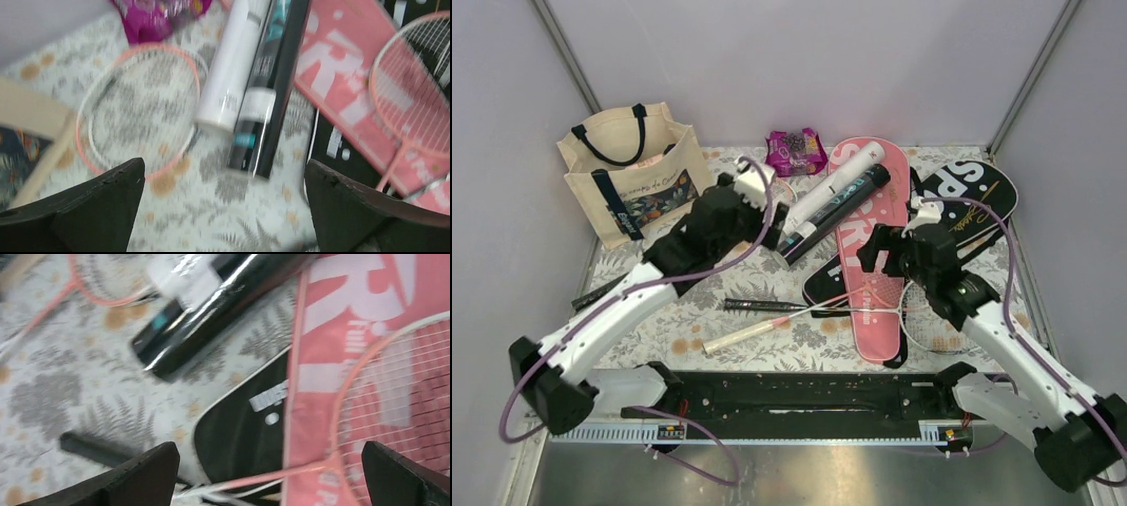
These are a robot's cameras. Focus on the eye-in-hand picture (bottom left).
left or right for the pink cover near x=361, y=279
Right
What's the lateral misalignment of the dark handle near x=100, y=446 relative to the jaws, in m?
0.205 meters to the left
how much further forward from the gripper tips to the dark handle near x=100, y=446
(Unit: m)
0.140 meters
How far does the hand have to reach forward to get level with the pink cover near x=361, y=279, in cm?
20.9 centimeters
